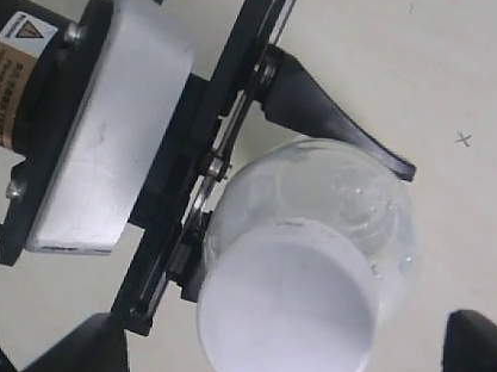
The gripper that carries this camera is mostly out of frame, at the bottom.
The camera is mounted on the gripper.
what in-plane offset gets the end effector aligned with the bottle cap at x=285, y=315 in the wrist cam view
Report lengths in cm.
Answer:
left by 0.1 cm and up by 0.5 cm
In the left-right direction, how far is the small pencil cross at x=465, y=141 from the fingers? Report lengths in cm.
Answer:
right by 10.6 cm
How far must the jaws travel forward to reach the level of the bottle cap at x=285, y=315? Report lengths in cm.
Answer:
roughly 0.8 cm
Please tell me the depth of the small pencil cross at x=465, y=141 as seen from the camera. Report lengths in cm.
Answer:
roughly 33.7 cm
